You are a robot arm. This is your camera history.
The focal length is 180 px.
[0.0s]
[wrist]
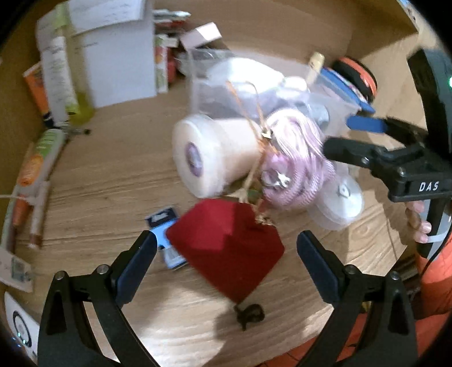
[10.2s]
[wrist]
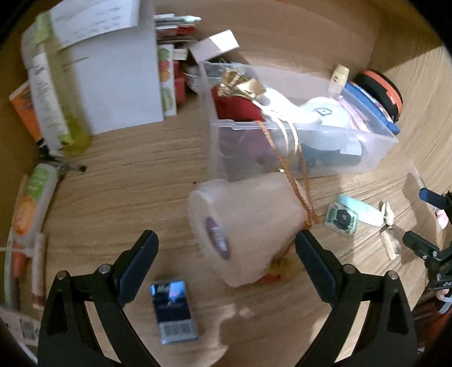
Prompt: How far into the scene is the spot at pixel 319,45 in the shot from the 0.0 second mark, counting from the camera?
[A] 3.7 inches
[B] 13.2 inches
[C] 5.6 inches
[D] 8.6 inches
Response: B

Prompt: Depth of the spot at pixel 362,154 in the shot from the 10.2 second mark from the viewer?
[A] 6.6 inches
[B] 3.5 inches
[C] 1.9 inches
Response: A

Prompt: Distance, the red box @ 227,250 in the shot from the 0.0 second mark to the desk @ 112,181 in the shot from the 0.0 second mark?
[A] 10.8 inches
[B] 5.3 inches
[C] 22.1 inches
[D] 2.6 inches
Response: B

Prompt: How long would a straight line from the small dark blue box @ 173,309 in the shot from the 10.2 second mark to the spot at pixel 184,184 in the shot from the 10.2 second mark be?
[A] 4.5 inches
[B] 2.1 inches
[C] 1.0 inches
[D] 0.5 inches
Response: A

